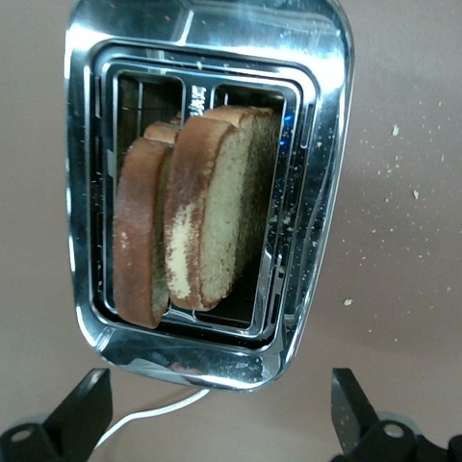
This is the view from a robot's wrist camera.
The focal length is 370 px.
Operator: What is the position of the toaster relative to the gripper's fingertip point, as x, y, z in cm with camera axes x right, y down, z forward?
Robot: (-4.1, -15.0, 2.3)
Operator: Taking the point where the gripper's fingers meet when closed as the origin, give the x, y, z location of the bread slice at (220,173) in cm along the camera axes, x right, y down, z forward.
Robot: (-0.1, -9.0, 0.5)
